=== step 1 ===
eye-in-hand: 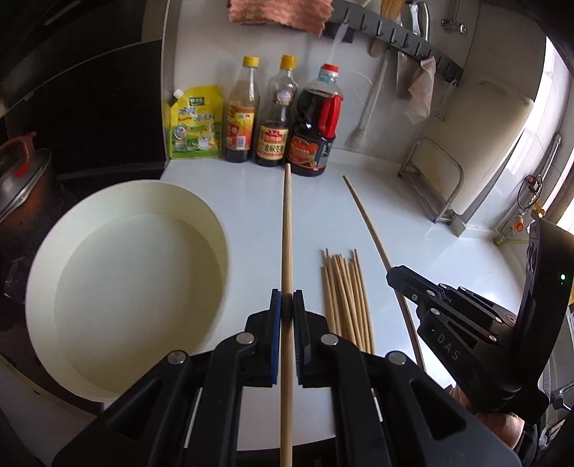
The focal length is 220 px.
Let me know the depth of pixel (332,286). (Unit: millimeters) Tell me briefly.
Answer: Maybe 303 millimetres.
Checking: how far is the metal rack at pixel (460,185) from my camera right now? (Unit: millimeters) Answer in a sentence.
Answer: The depth is 390 millimetres.
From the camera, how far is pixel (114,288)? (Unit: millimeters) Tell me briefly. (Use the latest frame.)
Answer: About 209 millimetres from the camera.
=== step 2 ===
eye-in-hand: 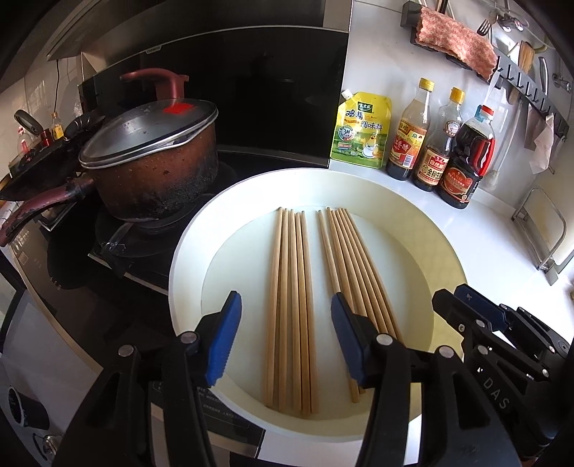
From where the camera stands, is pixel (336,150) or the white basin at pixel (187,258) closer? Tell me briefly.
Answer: Should be the white basin at pixel (187,258).
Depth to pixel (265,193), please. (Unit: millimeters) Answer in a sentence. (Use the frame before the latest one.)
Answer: Pixel (265,193) sits about 418 millimetres away.
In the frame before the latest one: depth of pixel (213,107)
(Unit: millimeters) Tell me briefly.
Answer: About 409 millimetres.
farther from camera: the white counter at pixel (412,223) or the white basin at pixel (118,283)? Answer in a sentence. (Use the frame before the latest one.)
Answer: The white counter, it's more distant.
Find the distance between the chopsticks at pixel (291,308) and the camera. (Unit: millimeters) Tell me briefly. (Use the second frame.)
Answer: Maybe 203 millimetres.
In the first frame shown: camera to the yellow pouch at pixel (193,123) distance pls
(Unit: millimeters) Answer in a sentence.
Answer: The depth is 418 millimetres.
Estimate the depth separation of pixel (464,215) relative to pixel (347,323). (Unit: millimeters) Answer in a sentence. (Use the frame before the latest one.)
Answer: The gap is 191 millimetres.
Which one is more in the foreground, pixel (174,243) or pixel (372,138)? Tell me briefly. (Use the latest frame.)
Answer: Pixel (174,243), I think.
